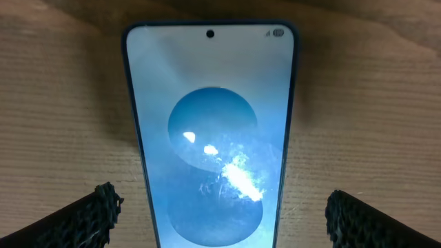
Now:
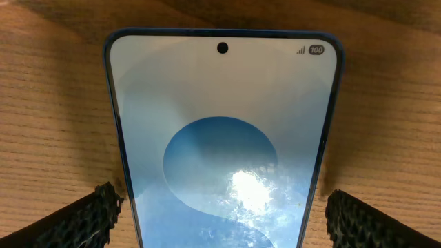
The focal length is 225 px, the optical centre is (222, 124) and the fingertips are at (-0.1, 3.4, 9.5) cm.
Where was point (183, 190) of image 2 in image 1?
[184, 151]
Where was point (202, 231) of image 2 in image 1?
[201, 186]
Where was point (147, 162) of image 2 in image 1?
[155, 127]
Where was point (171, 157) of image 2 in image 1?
[175, 122]
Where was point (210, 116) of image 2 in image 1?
[203, 87]
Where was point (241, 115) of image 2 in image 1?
[226, 85]
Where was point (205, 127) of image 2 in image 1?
[200, 96]
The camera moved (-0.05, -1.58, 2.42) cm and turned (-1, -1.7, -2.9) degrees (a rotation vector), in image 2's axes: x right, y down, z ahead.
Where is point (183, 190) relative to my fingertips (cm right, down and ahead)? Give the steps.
In image 1: (184, 151)
Lens distortion: small
Corrected for the turn = (184, 151) rotated by (1, 1.7, 2.9) degrees = (190, 145)
Disparity in y = 145 - 190 = -45 px
Pixels from centre = 145 - 124 = 21 px
Depth = (focal length * move down - pixels from centre * move ahead) / disparity = (225 * (-1.58) - 21 * 2.42) / (-45) = (-355.5 - 50.82) / (-45) = -406.32 / (-45) = 9.0 cm
Right of the camera = (x - centre x) * depth / focal length = (183 - 222) * 9.0 / 225 = -1.6 cm
Down from the camera = (y - centre y) * depth / focal length = (190 - 124) * 9.0 / 225 = 2.6 cm
Offset = (right, down, depth) - fingertips = (-1.6, 2.6, 9.0) - (-0.1, 3.4, 9.5) = (-1.5, -0.8, -0.5) cm
Between the fingers? yes
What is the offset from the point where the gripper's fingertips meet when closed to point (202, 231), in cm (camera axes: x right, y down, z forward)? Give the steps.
In image 1: (201, 186)
Lens distortion: small
Corrected for the turn = (201, 186) rotated by (1, 1.7, 2.9) degrees = (205, 181)
Disparity in y = 181 - 231 = -50 px
Pixels from centre = 181 - 124 = 57 px
Depth = (focal length * move down - pixels from centre * move ahead) / disparity = (225 * (-1.58) - 57 * 2.42) / (-50) = (-355.5 - 137.94) / (-50) = -493.44 / (-50) = 9.9 cm
Right of the camera = (x - centre x) * depth / focal length = (202 - 222) * 9.9 / 225 = -0.9 cm
Down from the camera = (y - centre y) * depth / focal length = (231 - 124) * 9.9 / 225 = 4.7 cm
Offset = (right, down, depth) - fingertips = (-0.9, 4.7, 9.9) - (-0.1, 3.4, 9.5) = (-0.8, 1.3, 0.4) cm
Between the fingers? maybe
